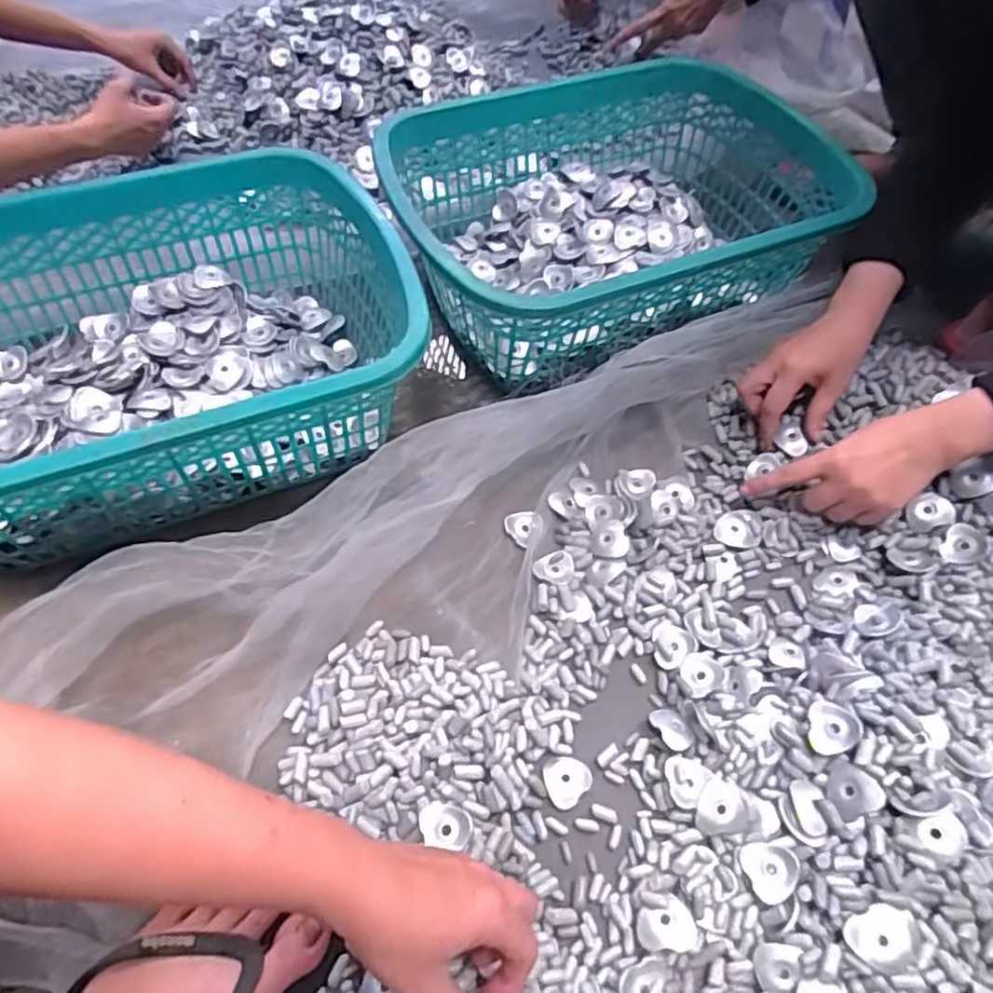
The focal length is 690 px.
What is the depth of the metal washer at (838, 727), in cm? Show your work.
Endpoints: (827, 700), (827, 757)
Physical size ≈ 4.0 cm
Size in pixels = 757 - 700 = 57 px
Depth = focal length * physical size / size in pixels = 690 * 4.0 / 57 = 48.4 cm
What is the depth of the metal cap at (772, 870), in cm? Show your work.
Endpoints: (769, 842), (769, 906)
Physical size ≈ 4.2 cm
Size in pixels = 906 - 842 = 64 px
Depth = focal length * physical size / size in pixels = 690 * 4.2 / 64 = 45.3 cm
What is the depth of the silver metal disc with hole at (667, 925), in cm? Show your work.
Endpoints: (635, 928), (698, 928)
Physical size ≈ 4.0 cm
Size in pixels = 698 - 635 = 63 px
Depth = focal length * physical size / size in pixels = 690 * 4.0 / 63 = 43.8 cm
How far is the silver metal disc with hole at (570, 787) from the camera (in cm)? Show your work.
Endpoints: (565, 756), (565, 811)
Physical size ≈ 4.0 cm
Size in pixels = 811 - 756 = 55 px
Depth = focal length * physical size / size in pixels = 690 * 4.0 / 55 = 50.2 cm
